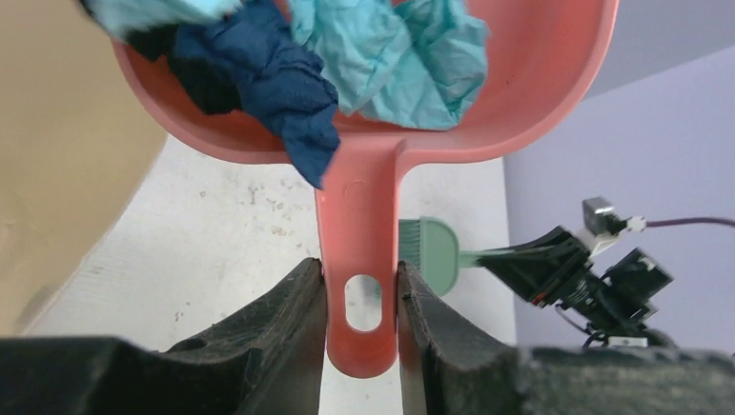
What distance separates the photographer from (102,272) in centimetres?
36.3

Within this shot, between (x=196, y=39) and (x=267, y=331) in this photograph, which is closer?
(x=267, y=331)

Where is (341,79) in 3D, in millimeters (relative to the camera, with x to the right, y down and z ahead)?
(-7, -36, 116)

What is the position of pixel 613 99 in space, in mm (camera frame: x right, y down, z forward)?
(577, -254, 958)

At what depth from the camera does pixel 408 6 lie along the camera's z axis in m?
0.121

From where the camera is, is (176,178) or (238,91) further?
(176,178)

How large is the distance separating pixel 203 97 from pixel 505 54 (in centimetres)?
9.4

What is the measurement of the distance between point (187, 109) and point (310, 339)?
0.073 meters

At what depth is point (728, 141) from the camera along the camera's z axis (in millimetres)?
775

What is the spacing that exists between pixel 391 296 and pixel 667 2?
905 millimetres

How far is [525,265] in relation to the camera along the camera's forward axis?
1.726 ft

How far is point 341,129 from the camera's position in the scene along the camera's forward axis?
12.4cm

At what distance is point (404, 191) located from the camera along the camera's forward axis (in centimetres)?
71.7

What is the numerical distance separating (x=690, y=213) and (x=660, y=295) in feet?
0.558

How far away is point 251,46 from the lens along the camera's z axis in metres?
0.100

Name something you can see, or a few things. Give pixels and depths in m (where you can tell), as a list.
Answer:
- beige round-cornered bin (38, 155)
- pink dustpan (362, 231): 0.126 m

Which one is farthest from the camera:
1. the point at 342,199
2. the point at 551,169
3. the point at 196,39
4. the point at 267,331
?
the point at 551,169

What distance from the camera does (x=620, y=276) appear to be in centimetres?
52.4
